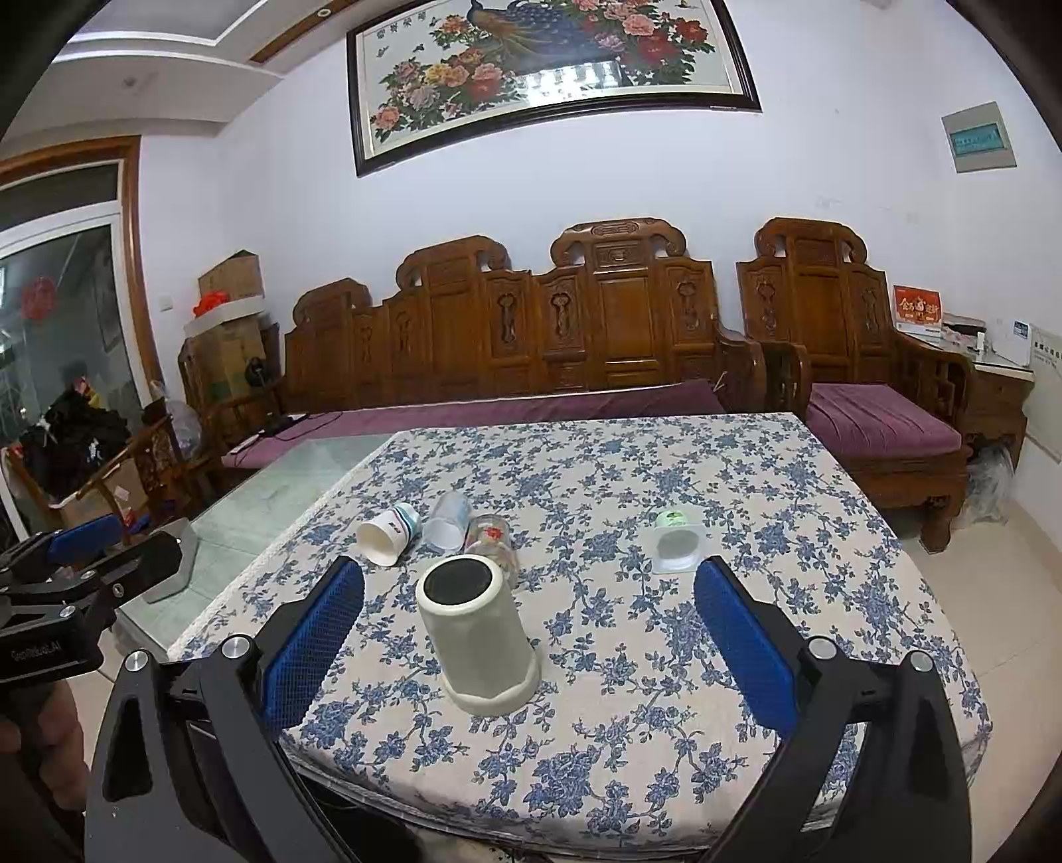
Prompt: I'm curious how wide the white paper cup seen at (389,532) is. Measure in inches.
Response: 2.4

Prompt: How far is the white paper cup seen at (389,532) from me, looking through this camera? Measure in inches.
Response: 20.5

